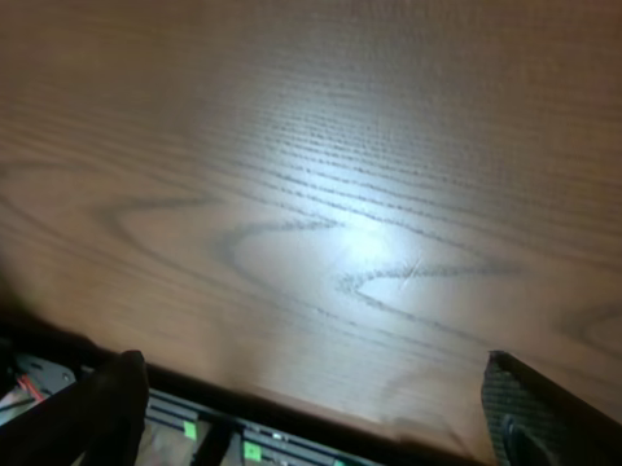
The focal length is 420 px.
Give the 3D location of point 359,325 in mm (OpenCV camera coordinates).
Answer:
(35, 67, 306)

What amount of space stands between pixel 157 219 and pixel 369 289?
0.530 feet

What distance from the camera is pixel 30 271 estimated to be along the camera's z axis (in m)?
0.384

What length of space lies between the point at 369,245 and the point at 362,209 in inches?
1.03

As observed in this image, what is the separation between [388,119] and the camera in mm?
226

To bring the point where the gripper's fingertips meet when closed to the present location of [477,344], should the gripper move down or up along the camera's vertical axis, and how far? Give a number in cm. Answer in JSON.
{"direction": "down", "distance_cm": 4.2}

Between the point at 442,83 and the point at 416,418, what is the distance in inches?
10.28

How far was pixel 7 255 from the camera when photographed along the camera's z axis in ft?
1.254

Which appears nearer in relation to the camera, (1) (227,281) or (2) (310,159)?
(2) (310,159)

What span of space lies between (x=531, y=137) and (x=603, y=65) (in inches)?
1.64

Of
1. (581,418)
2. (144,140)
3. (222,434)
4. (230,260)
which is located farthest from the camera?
(222,434)

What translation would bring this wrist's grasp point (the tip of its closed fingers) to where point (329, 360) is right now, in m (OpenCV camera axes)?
(0.014, 0.067, 0.238)

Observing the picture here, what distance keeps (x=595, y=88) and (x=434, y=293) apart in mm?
144

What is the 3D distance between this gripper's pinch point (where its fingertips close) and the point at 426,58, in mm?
173

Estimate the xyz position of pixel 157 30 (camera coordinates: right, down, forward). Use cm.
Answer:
(-8.7, -11.5, 23.6)

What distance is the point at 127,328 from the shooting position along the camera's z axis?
1.266 feet

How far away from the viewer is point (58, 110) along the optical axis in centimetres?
28.4

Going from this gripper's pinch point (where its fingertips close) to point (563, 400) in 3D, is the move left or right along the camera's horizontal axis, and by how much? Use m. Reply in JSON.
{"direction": "right", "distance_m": 0.042}

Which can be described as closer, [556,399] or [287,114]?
[556,399]

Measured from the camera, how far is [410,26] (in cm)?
20.1

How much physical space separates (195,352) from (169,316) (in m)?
0.043

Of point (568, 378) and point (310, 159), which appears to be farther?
point (568, 378)

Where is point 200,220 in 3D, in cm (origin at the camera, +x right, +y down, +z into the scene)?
(-7.8, -0.9, 29.8)

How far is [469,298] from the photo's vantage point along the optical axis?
0.880ft

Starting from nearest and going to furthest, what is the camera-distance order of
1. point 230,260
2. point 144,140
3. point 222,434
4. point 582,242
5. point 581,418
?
point 581,418, point 582,242, point 144,140, point 230,260, point 222,434

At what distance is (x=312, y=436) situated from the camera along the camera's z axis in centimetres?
36.8

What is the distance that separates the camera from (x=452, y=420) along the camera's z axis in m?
0.328
